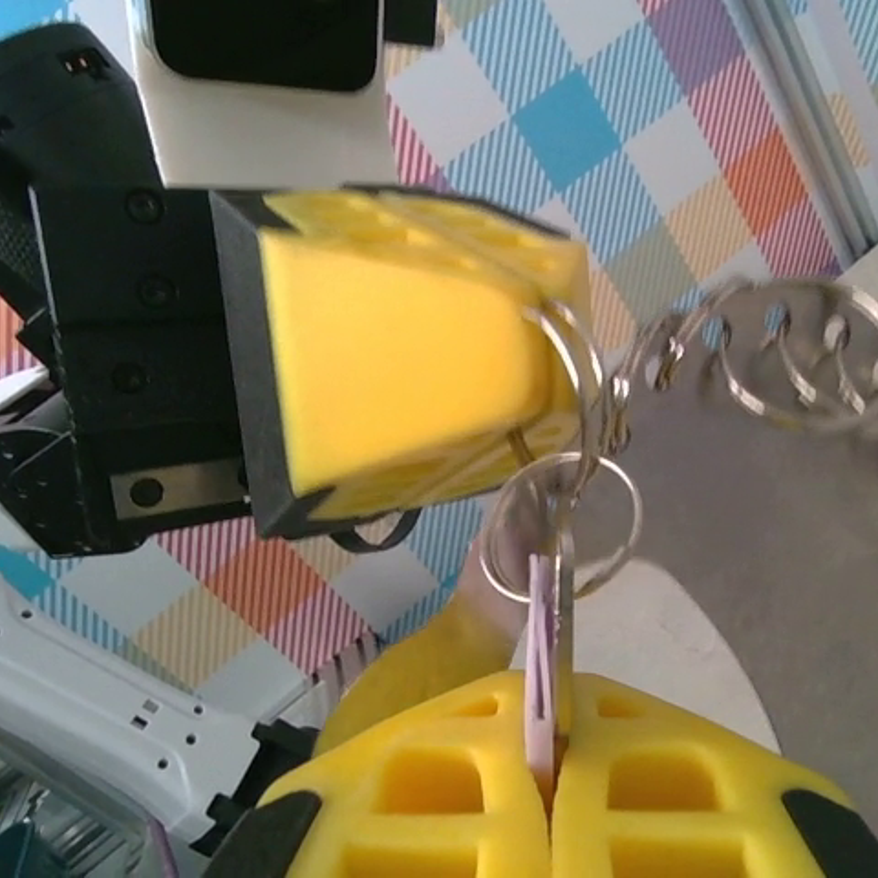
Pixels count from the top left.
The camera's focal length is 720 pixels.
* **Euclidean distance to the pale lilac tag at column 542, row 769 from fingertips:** 2.6 cm
